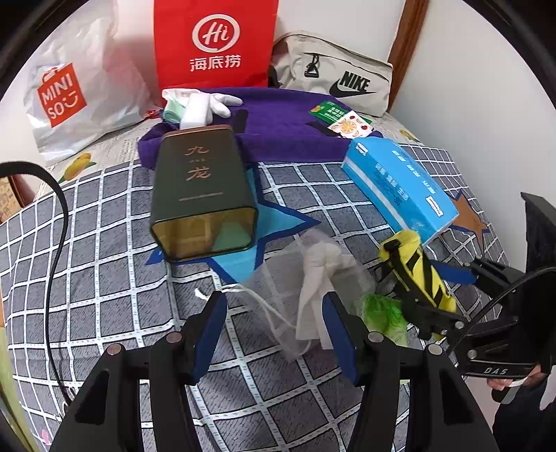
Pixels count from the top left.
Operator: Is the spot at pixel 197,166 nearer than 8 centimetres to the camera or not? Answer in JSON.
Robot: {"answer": false}
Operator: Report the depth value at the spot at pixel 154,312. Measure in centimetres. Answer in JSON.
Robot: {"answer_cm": 14.8}
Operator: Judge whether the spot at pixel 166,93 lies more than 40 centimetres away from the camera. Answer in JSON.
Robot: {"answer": false}
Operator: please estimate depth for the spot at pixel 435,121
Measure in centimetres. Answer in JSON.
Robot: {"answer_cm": 46.5}
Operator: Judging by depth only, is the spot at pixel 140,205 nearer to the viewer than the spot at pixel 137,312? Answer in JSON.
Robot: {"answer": false}
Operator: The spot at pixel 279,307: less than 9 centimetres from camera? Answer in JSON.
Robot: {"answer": false}
